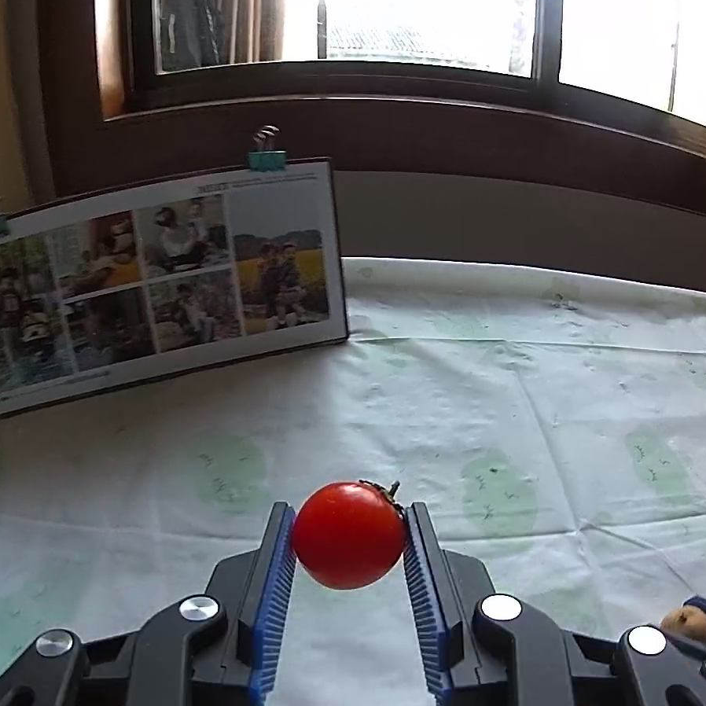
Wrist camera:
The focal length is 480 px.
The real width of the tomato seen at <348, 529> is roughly 0.026 metres.
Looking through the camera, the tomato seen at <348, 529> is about 0.103 metres away.
